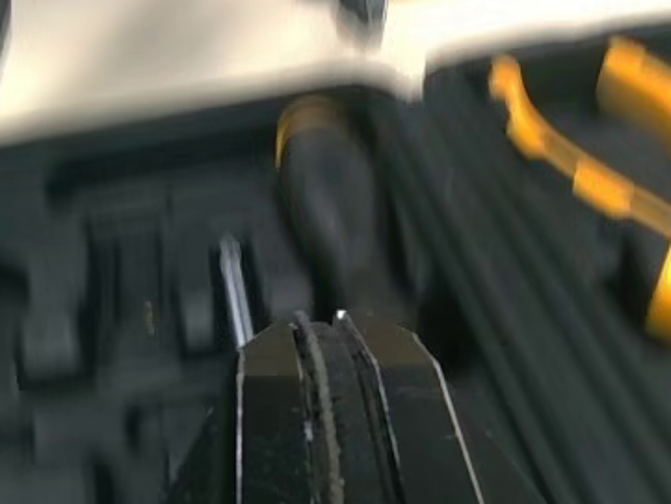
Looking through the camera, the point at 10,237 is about 18.2 centimeters away.
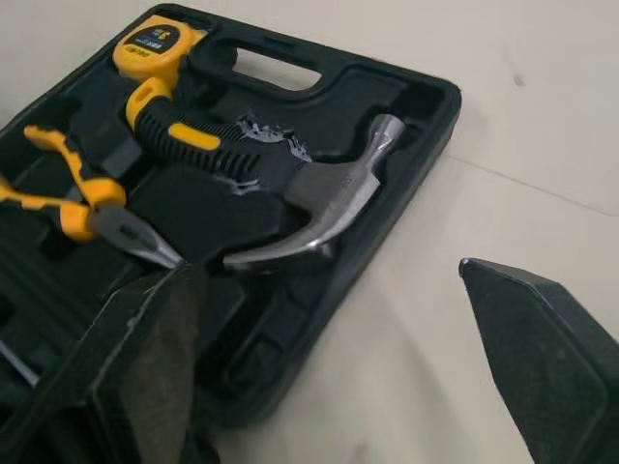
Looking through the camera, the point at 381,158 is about 18.2 centimeters away.
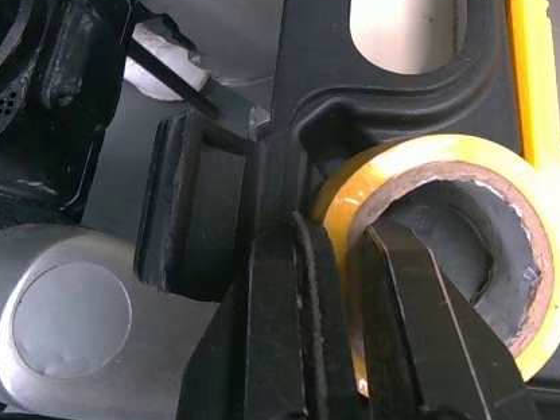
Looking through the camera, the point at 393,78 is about 11.2 centimeters away.
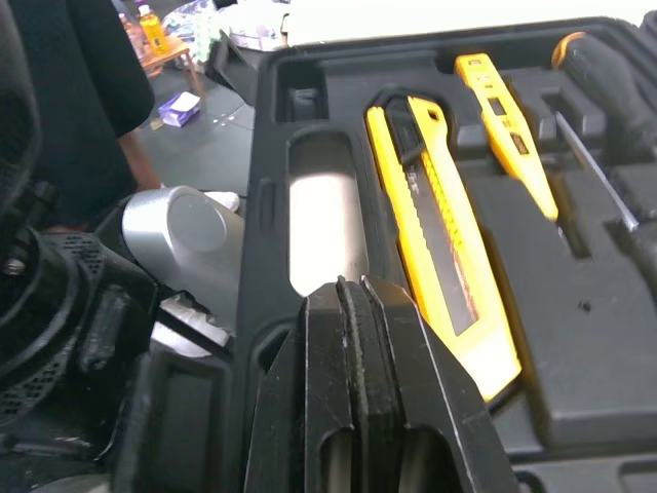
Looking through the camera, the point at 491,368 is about 11.6 centimeters away.
